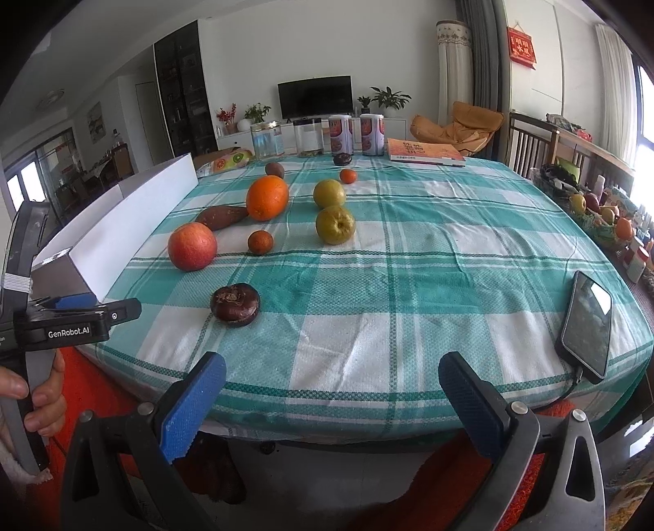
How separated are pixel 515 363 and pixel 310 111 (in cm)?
317.9

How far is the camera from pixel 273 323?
0.225m

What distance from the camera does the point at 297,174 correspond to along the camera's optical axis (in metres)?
0.545

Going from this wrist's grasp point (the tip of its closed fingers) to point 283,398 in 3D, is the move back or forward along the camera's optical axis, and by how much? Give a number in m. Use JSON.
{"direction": "forward", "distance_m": 0.043}

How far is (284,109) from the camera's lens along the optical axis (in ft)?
8.244

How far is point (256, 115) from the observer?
8.409ft

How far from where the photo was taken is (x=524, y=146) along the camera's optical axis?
1.457 m

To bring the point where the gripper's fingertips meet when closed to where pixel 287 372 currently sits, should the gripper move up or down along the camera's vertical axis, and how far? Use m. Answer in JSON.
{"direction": "down", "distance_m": 0.035}

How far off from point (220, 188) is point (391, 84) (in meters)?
2.787

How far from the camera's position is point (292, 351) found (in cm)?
20.2

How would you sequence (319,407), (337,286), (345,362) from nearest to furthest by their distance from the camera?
(319,407)
(345,362)
(337,286)

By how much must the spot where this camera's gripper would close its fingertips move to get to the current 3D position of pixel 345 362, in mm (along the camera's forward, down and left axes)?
(61, 27, -11)

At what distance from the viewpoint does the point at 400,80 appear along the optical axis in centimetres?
213.3

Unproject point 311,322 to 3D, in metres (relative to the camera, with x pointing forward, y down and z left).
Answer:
(0.224, 0.037, 0.017)

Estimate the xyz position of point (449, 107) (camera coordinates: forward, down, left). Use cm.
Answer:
(201.8, -187.7, -128.7)

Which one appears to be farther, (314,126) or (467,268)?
(314,126)

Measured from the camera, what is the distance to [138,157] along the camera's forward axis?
10.061 feet

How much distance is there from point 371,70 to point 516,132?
67.95 inches

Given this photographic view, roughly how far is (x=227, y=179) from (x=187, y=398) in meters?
0.657

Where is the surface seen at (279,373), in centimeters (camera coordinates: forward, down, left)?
(18.7, 7.3, 4.0)

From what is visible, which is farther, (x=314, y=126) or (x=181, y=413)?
(x=314, y=126)

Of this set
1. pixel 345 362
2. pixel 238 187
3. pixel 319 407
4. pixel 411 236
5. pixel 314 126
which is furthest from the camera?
pixel 314 126

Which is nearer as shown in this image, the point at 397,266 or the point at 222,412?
the point at 222,412

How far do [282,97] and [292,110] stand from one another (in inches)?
9.04

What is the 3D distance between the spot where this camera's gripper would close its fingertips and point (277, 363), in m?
0.084

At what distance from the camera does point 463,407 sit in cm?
7.9

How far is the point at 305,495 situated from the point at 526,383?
67.1 cm
